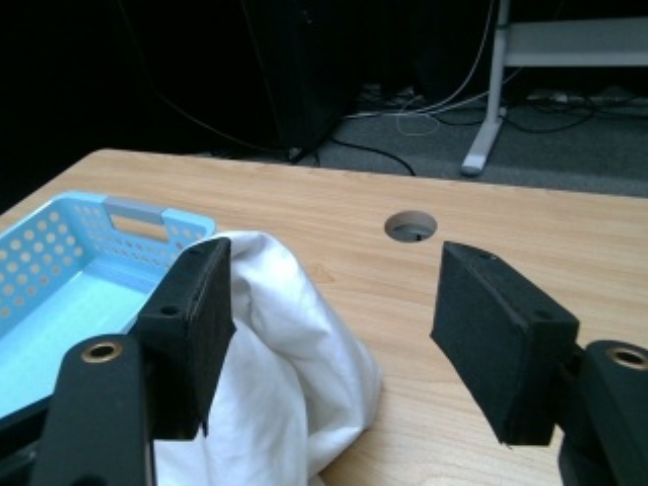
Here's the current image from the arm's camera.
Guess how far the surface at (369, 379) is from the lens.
The range from the camera to the surface at (369, 379) is 0.255 meters.
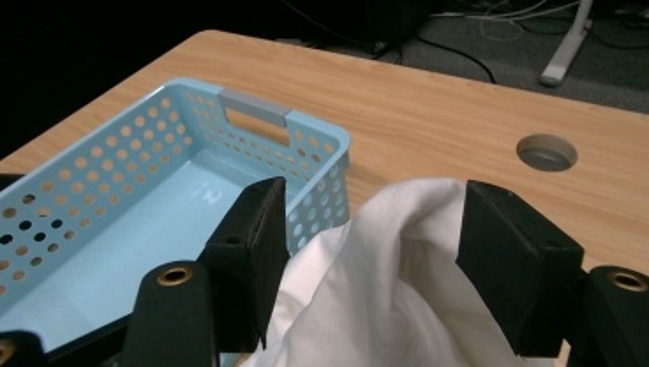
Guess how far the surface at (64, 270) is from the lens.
The range from the camera to the surface at (64, 270) is 0.333 meters.
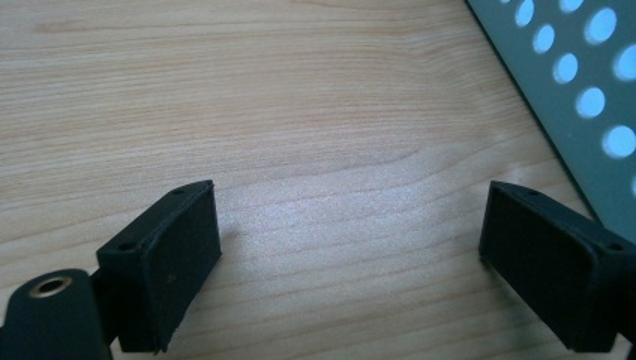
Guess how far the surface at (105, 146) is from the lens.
The range from the camera to the surface at (105, 146) is 0.123 meters.
